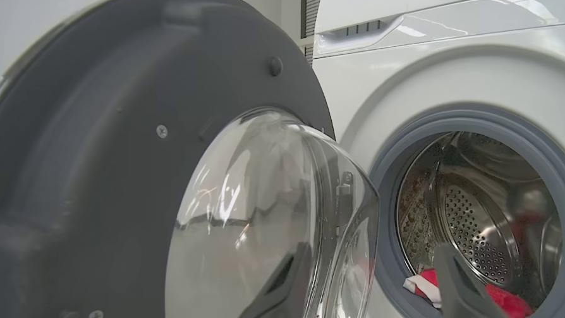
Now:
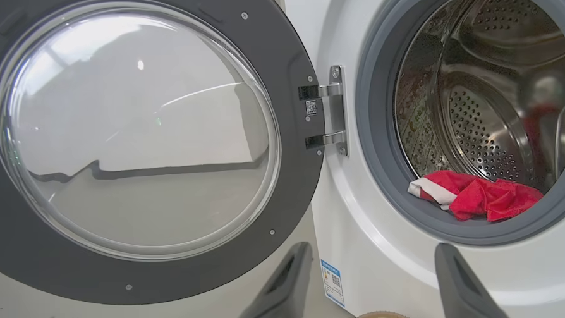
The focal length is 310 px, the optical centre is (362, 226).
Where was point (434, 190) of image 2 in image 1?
[428, 289]
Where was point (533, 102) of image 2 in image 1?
[520, 209]
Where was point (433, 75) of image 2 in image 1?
[432, 173]
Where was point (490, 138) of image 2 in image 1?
[481, 234]
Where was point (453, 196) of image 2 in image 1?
[445, 297]
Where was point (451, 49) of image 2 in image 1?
[450, 154]
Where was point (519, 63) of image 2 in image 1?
[508, 175]
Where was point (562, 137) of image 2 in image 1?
[546, 246]
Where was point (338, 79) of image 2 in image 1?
[349, 180]
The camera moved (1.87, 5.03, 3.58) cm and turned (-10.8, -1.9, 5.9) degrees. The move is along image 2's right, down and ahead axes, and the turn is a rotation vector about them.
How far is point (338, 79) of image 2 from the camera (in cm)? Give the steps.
Match in image 1: (349, 180)
Lens distortion: small
Without the rotation = (349, 180) rotated by (10.8, 1.9, -5.9) degrees = (351, 119)
Parallax in y = 119 − 79 = 40 px
Pixels from centre = 119 − 226 = -107 px
Depth = (focal length × move down − pixels from centre × move ahead) ÷ parallax = (310 × 5.03 − (-107) × 3.58) ÷ 40 = (1559.3 − (-383.06)) ÷ 40 = 1942.36 ÷ 40 = 48.6 cm
